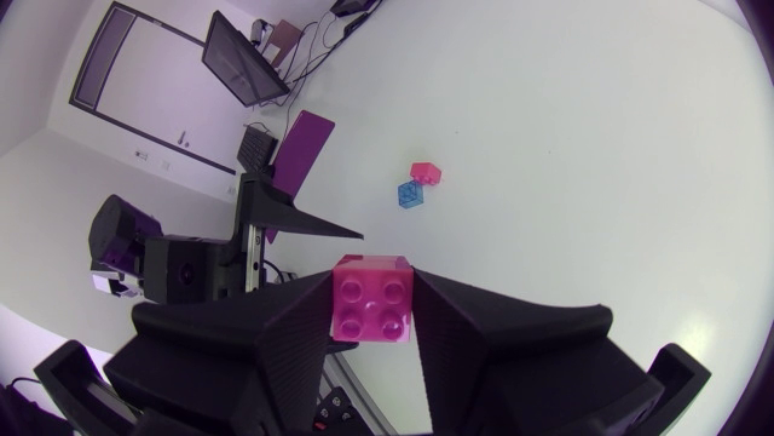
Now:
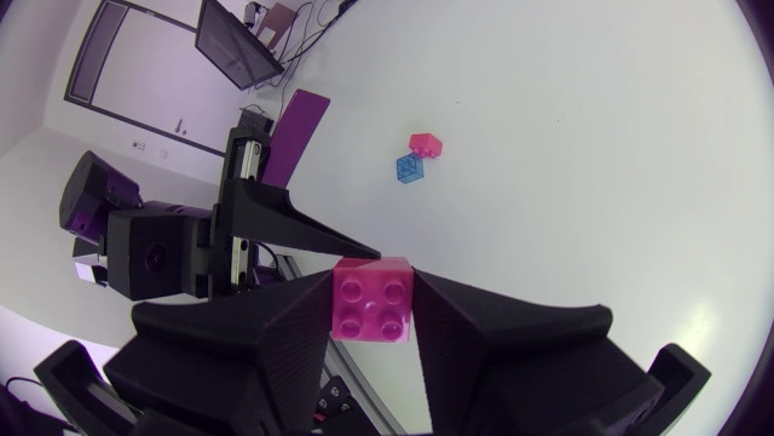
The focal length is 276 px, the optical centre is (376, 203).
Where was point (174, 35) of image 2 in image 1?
[181, 47]
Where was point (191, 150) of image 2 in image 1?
[194, 163]
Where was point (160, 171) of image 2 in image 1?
[162, 182]
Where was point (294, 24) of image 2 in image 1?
[299, 43]
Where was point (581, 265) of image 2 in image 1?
[568, 285]
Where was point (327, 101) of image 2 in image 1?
[331, 124]
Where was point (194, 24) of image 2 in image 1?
[201, 38]
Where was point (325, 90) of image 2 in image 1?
[330, 112]
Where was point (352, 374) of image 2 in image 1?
[353, 386]
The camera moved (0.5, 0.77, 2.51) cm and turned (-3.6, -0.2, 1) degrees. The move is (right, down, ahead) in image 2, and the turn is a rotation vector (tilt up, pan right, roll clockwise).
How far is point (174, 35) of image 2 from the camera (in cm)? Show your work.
Same point in image 1: (181, 47)
Lens distortion: too large to triangulate
Estimated depth ≈ 154.6 cm
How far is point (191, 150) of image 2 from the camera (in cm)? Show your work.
Same point in image 1: (194, 163)
Lens distortion: too large to triangulate
Estimated depth ≈ 217.3 cm
